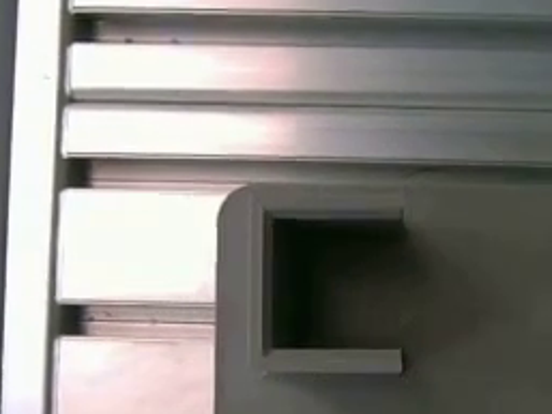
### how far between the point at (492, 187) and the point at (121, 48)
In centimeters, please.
Between the point at (492, 187) and the point at (121, 48), the distance is 10.7 centimeters.

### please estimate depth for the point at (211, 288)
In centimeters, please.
The point at (211, 288) is at a depth of 22.9 centimeters.

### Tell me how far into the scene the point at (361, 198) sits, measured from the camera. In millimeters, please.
The depth of the point at (361, 198) is 188 millimeters.

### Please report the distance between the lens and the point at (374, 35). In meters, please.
From the lens, the point at (374, 35) is about 0.238 meters away.

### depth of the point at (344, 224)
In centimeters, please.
Looking through the camera, the point at (344, 224) is about 19.5 centimeters away.

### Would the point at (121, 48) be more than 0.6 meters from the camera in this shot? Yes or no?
no

